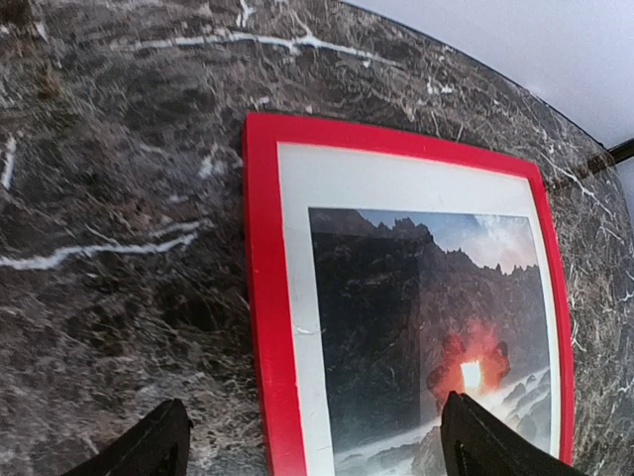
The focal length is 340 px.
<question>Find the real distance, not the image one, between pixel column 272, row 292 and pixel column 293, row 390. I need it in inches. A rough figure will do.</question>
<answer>Straight line: 2 in.</answer>
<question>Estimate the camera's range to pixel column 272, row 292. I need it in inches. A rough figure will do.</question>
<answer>I'd estimate 8 in.</answer>
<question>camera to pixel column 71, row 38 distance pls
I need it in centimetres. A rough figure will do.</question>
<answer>20 cm.</answer>
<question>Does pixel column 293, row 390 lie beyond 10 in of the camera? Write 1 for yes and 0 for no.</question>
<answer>0</answer>
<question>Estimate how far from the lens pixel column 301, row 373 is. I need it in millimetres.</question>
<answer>The camera is 195 mm from pixel column 301, row 373.</answer>
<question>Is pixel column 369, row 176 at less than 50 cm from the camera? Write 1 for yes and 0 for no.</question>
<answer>1</answer>
